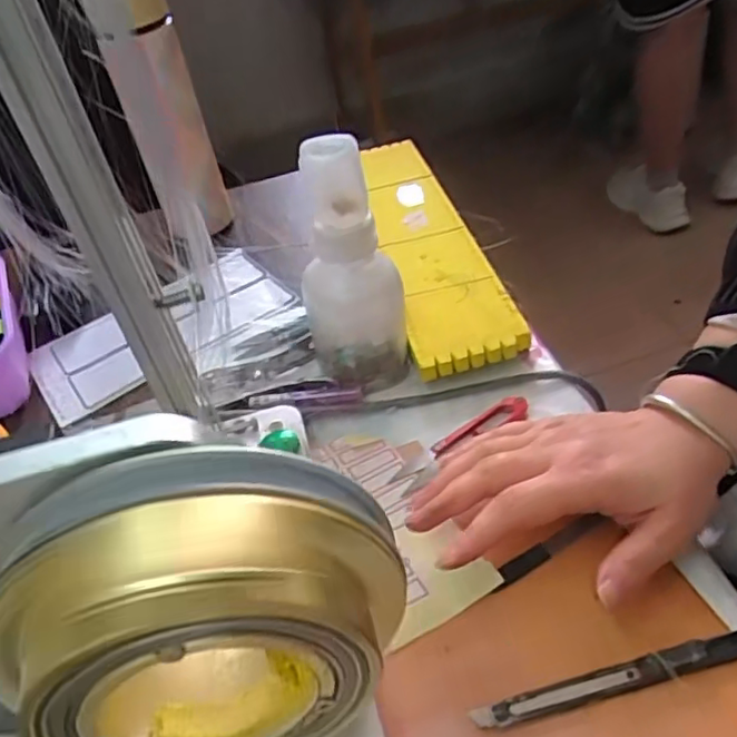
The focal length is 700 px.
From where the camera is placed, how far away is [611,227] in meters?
1.970

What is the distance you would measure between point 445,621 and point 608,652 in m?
0.078

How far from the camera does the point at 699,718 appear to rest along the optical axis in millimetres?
304

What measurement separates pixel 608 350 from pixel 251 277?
3.337 feet

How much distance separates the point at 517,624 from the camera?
1.150 feet

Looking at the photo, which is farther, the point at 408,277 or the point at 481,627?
the point at 408,277

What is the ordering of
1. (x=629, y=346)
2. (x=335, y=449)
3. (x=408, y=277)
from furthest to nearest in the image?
1. (x=629, y=346)
2. (x=408, y=277)
3. (x=335, y=449)

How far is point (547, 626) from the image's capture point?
0.348 m

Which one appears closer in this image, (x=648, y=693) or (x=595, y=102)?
(x=648, y=693)

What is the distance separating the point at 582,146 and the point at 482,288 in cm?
186.6

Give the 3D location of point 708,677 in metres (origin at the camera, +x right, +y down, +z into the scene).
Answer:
(0.153, 0.139, 0.315)

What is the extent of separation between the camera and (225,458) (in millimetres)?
183

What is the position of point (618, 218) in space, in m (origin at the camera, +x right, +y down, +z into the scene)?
(0.710, -0.425, 1.991)

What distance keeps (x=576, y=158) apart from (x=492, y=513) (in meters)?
2.077

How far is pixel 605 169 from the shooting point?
2.251 m

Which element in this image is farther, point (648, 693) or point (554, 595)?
point (554, 595)

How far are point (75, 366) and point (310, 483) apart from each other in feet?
1.415

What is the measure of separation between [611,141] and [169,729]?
2.286 m

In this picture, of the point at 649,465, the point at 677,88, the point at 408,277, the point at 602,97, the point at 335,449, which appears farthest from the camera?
the point at 602,97

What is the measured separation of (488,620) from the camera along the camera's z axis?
1.158ft

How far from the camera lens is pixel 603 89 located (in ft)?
6.726

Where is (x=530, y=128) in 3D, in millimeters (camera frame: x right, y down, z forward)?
(483, -715, 2091)

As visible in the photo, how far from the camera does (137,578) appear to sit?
172 mm
